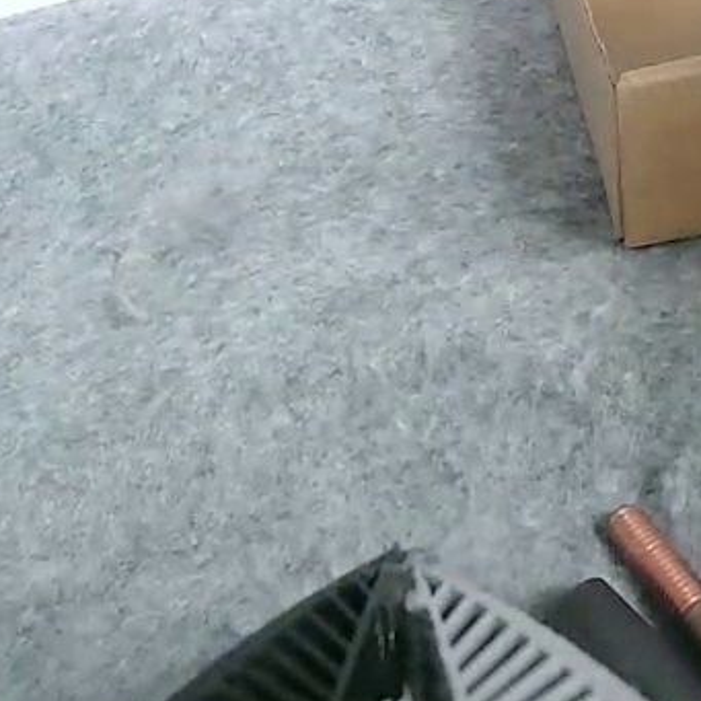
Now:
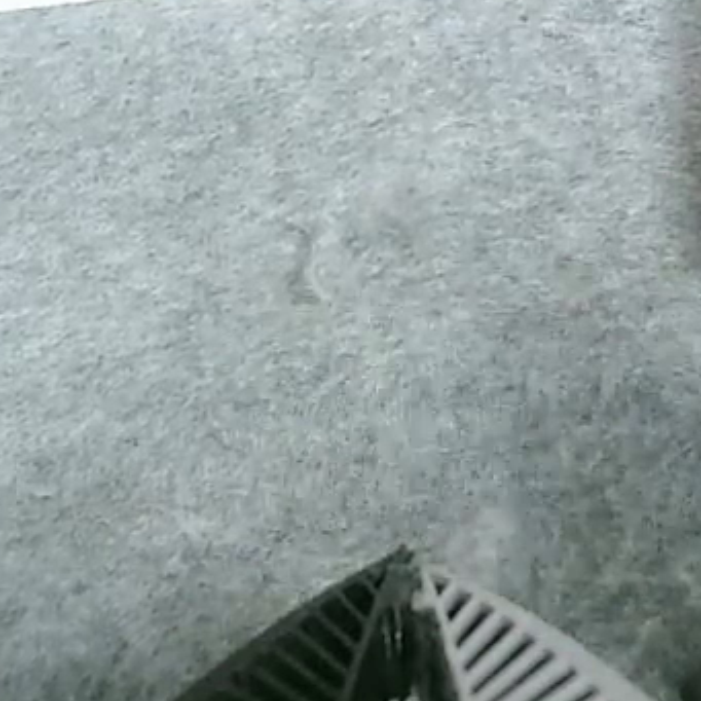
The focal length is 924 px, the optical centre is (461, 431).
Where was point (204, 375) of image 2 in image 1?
[29, 418]
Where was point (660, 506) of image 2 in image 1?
[500, 459]
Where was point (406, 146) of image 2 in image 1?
[210, 148]
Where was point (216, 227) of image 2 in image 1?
[29, 265]
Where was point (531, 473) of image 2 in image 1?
[372, 452]
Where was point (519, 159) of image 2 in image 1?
[323, 140]
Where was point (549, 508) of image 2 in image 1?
[395, 483]
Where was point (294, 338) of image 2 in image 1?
[117, 363]
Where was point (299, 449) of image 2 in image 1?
[136, 474]
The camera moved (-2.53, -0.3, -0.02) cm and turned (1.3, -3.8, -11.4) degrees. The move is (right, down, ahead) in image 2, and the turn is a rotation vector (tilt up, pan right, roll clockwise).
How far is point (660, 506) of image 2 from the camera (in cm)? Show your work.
In image 1: (500, 459)
Lens distortion: small
Without the rotation = (500, 459) rotated by (-1.3, 3.8, 11.4) degrees = (553, 493)
Parallax in x = 553 - 660 = -107 px
Pixels from centre = 553 - 461 = 92 px
Depth = (focal length * move right - pixels from centre * move ahead) / parallax = (924 * (-2.53) - 92 * (-0.02)) / (-107) = (-2337.72 - (-1.84)) / (-107) = -2335.88 / (-107) = 21.8 cm
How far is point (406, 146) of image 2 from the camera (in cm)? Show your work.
In image 1: (210, 148)
Lens distortion: small
Without the rotation = (210, 148) rotated by (-1.3, 3.8, 11.4) degrees = (333, 137)
Parallax in x = 333 - 406 = -73 px
Pixels from centre = 333 - 461 = -128 px
Depth = (focal length * move right - pixels from centre * move ahead) / parallax = (924 * (-2.53) - (-128) * (-0.02)) / (-73) = (-2337.72 - 2.56) / (-73) = -2340.28 / (-73) = 32.1 cm
